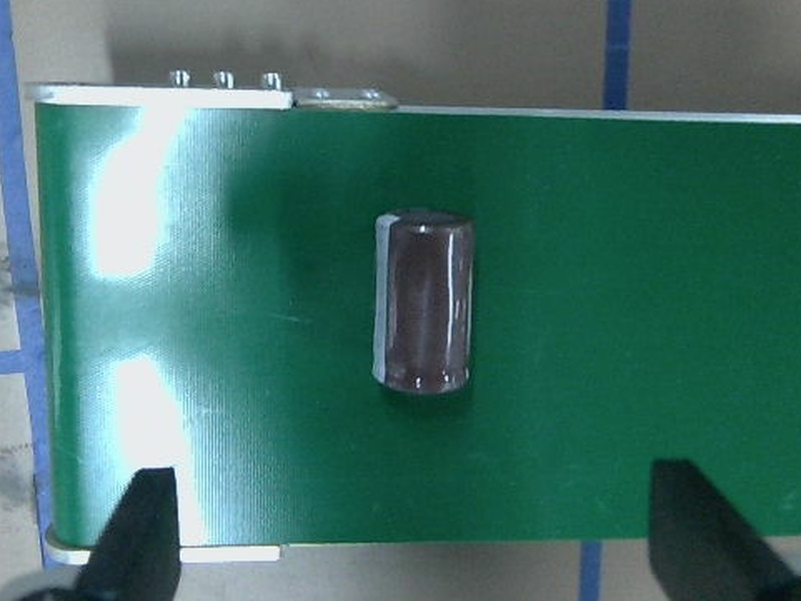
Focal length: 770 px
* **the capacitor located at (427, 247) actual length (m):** 0.059
